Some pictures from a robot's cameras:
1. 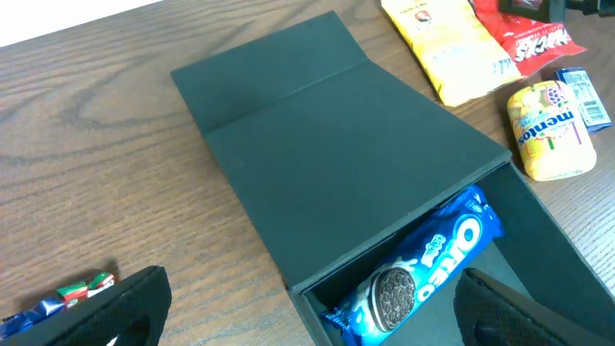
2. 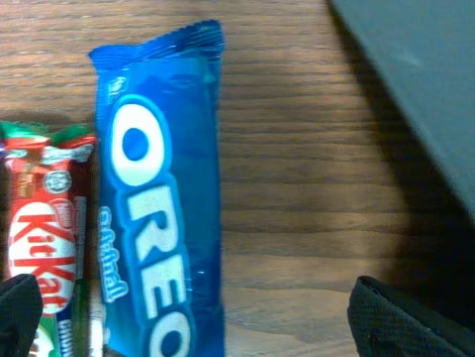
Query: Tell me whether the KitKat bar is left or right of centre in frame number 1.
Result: Right.
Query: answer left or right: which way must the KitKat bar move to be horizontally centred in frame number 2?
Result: Right.
